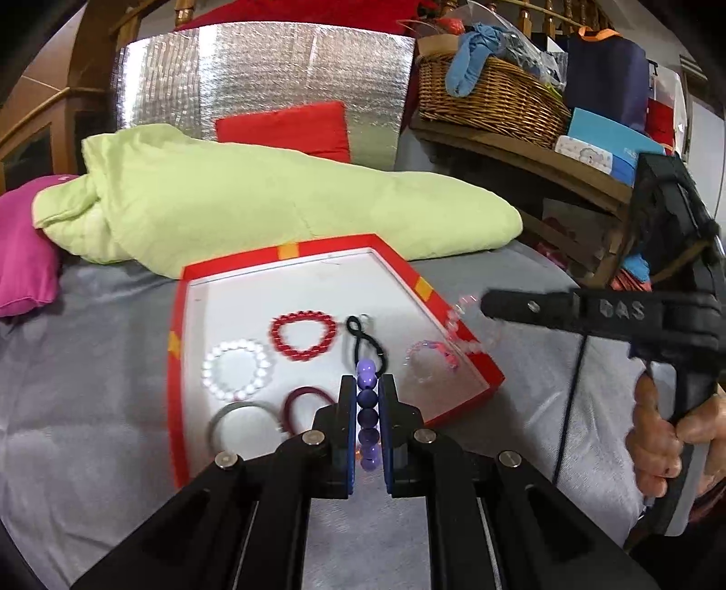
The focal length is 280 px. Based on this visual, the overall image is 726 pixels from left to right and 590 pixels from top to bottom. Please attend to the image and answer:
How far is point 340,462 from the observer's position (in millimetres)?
72

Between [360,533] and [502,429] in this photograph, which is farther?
[502,429]

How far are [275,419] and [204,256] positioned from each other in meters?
0.234

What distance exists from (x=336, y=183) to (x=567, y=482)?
442 millimetres

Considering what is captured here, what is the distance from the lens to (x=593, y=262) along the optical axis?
0.563 meters

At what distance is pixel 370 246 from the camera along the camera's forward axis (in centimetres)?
38.8

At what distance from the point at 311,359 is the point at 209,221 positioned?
21.3cm

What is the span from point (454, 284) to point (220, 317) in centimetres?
30.8

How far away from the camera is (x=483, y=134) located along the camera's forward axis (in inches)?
22.60

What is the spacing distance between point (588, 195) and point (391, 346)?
53.0 cm

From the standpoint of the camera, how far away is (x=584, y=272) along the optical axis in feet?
2.095

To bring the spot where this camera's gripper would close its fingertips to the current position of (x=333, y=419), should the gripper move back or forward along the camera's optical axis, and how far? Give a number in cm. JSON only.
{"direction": "back", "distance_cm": 3.9}

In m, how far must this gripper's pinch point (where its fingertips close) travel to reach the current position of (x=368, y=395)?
0.014

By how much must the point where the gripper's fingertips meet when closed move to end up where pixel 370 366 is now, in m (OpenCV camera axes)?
(0.004, -0.008, 0.001)

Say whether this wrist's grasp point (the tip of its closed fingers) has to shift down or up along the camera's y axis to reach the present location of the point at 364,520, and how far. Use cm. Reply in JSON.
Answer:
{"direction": "down", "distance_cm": 10.3}

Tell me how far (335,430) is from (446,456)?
3.7cm

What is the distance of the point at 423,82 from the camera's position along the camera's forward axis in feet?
2.025

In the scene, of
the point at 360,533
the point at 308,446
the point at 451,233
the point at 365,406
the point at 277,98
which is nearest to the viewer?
the point at 308,446

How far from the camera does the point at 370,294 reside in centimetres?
32.1

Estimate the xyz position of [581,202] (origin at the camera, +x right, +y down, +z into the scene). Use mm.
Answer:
(659, -330, 600)

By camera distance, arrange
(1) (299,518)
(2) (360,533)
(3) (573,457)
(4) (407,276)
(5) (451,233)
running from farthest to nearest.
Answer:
(5) (451,233), (4) (407,276), (3) (573,457), (2) (360,533), (1) (299,518)

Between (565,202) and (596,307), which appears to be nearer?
(596,307)

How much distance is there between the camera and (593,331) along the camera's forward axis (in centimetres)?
9.0

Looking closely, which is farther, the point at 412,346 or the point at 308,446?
the point at 412,346

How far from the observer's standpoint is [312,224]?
35.3 cm

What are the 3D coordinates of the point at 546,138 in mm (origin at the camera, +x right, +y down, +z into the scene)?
(513, -481, 536)

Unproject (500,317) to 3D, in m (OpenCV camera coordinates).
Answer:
(0.086, 0.003, 0.159)
